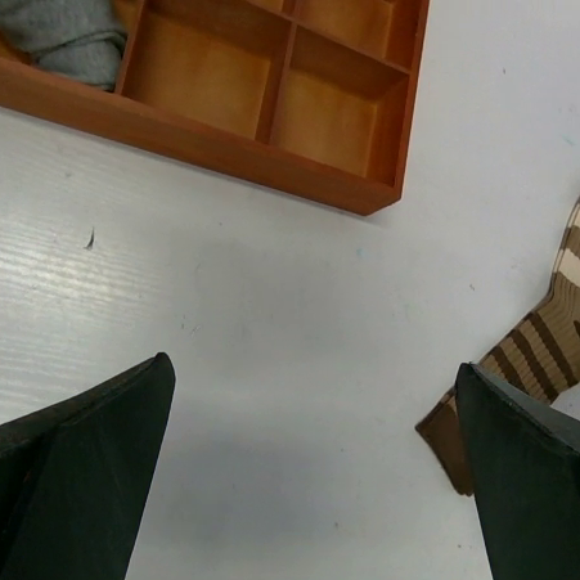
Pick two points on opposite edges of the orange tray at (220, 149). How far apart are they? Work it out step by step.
Actual size ≈ 24.2 cm
Edges: (5, 107), (413, 107)
Size in the image = 413 - 5 = 408 px
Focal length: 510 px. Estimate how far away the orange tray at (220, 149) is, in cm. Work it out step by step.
Distance from the camera = focal length · actual size / size in the image = 510 · 24.2 / 408 = 30.2 cm
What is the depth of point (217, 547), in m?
0.312
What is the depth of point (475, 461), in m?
0.131
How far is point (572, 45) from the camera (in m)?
0.470
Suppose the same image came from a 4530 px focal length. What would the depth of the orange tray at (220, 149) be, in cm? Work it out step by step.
Distance from the camera = focal length · actual size / size in the image = 4530 · 24.2 / 408 = 268.7 cm
